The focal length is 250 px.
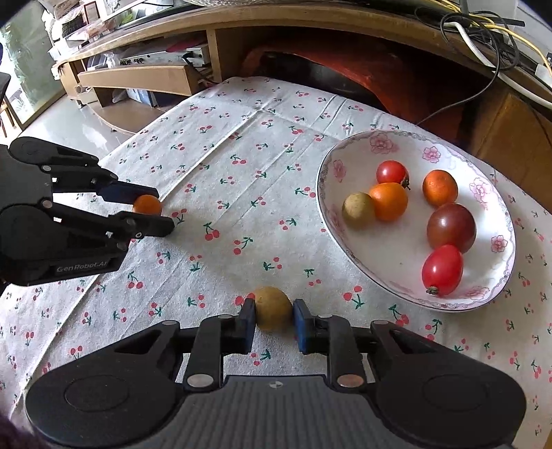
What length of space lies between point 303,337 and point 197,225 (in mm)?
142

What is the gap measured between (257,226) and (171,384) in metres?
0.163

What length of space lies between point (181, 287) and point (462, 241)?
0.680ft

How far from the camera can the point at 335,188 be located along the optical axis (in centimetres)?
19.9

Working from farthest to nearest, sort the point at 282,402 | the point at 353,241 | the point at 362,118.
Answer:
the point at 362,118, the point at 353,241, the point at 282,402

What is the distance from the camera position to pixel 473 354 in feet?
0.444

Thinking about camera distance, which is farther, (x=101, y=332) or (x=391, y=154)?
(x=391, y=154)

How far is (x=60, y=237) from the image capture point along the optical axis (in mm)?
99

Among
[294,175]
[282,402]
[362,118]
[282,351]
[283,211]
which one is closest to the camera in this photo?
[282,402]

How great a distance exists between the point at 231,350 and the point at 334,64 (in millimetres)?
360

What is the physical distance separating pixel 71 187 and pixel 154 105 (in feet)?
2.061

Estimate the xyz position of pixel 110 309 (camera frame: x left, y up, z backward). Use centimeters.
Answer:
(13.2, -5.2, -16.9)

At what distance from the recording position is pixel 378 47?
287 mm

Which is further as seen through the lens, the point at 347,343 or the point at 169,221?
the point at 169,221

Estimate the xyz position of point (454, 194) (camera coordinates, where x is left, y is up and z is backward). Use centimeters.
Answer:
(-15.4, 4.2, -18.0)

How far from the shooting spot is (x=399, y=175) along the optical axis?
0.631 ft

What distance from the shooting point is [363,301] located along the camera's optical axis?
0.168m

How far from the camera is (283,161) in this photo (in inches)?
9.65

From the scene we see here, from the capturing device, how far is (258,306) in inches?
5.62

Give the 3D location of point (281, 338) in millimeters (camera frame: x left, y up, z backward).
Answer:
(-3, -62, -160)

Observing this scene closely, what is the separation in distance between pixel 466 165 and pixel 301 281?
20.3 cm

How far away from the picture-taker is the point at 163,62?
336mm

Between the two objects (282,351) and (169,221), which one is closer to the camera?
(282,351)
